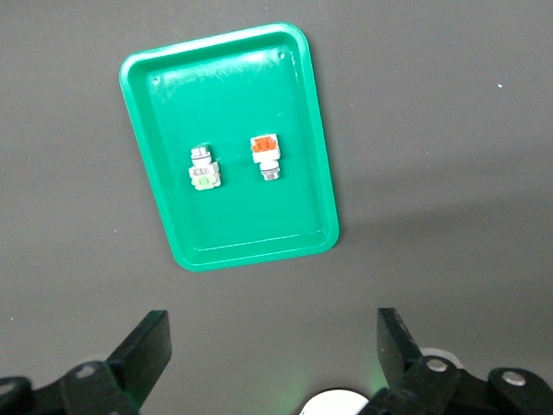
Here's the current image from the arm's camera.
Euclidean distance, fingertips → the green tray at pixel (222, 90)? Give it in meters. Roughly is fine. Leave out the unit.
0.42
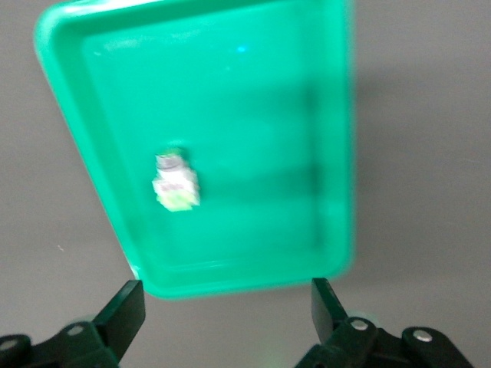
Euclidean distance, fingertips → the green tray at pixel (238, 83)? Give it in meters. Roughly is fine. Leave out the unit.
0.21
